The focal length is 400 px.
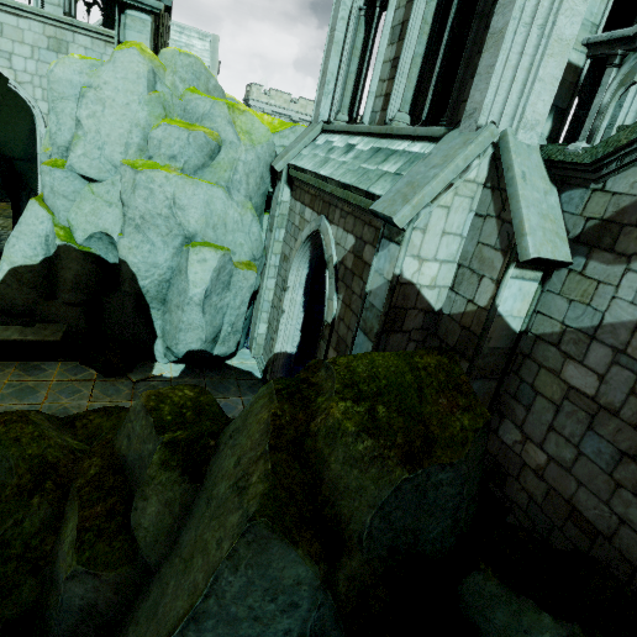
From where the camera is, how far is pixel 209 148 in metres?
10.2

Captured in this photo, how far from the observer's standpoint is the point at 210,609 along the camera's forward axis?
3.57 metres

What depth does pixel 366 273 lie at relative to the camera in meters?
7.02

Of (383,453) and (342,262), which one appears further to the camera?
(342,262)

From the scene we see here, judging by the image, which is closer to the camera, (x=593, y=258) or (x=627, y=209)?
(x=627, y=209)

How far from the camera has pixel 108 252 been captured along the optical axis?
11476mm

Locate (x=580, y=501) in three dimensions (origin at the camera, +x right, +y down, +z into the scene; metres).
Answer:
(3.15, 2.18, 4.74)

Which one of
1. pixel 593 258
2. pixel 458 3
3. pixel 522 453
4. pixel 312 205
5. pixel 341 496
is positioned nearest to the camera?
pixel 341 496

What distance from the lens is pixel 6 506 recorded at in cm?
529

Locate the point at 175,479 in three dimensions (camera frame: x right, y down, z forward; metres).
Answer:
(-1.58, 1.79, 4.61)

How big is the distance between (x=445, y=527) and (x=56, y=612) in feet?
15.3

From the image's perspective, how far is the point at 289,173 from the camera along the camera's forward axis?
36.0 feet

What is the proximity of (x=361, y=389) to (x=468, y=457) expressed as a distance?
4.32 feet

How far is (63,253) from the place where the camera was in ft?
36.4

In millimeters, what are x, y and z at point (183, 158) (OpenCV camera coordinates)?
(-3442, -4118, 10039)

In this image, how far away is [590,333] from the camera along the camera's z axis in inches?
183

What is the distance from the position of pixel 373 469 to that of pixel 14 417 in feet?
17.3

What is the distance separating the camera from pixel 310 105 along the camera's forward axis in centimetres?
4566

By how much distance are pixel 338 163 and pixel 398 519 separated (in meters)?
6.87

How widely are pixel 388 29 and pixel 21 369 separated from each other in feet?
39.5

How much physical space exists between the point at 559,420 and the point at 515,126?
12.7ft

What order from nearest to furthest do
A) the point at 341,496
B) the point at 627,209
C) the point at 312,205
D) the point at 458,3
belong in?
1. the point at 341,496
2. the point at 627,209
3. the point at 458,3
4. the point at 312,205

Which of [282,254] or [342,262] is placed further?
[282,254]
